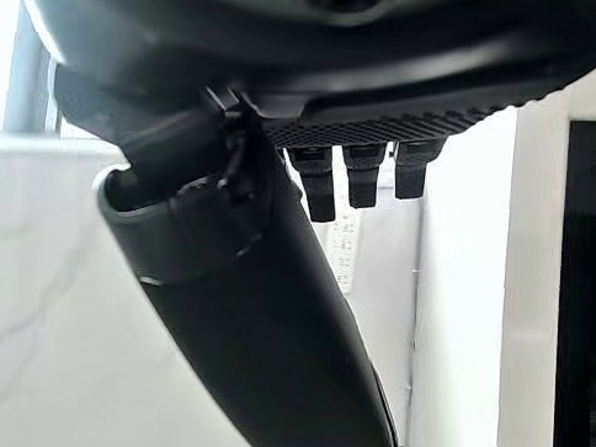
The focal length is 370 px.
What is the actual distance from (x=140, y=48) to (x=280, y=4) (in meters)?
0.02

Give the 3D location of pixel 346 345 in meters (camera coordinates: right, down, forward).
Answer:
(0.011, 0.028, 0.083)

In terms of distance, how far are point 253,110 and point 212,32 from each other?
14 millimetres

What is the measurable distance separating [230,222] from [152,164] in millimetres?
16

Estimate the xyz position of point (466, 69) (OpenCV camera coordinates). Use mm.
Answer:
(25, -23, 55)

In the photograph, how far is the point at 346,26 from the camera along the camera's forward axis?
0.05 metres

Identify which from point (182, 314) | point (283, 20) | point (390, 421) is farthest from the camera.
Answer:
point (390, 421)

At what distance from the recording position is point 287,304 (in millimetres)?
74

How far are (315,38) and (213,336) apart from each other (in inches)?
2.21

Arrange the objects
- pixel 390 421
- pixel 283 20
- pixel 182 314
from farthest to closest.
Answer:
pixel 390 421, pixel 182 314, pixel 283 20

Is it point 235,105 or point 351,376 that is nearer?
point 235,105

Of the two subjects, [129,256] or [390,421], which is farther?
[390,421]

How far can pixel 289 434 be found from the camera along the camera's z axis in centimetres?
8.4

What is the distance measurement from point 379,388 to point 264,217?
0.202 feet

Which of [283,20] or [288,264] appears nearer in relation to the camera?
[283,20]

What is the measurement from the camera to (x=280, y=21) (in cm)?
5.1

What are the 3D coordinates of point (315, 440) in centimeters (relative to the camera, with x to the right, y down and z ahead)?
(0.4, 5.1, 8.5)

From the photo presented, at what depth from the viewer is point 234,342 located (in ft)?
0.24

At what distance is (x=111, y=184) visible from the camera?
6.6cm

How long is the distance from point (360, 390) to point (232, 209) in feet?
0.18

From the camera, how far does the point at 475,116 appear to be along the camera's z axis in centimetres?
6.8

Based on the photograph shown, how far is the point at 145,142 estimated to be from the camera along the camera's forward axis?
62mm

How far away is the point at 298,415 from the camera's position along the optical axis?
8.2 centimetres
